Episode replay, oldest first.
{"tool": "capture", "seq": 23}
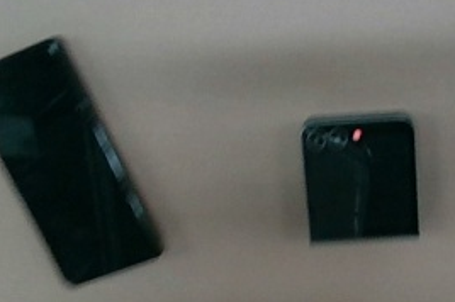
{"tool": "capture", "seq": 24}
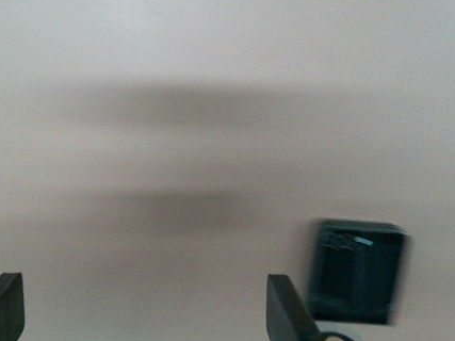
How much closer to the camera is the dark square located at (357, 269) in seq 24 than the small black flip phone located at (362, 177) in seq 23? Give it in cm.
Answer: 9.9 centimetres.
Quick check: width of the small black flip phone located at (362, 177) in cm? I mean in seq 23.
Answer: Approximately 7.1 centimetres.
